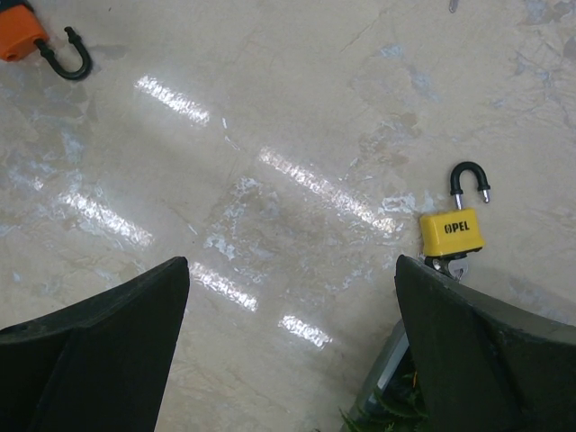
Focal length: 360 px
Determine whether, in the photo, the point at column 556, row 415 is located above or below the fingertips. Below.
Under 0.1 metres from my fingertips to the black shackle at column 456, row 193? No.
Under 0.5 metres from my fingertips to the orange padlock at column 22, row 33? Yes.
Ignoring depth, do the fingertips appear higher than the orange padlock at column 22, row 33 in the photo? No.
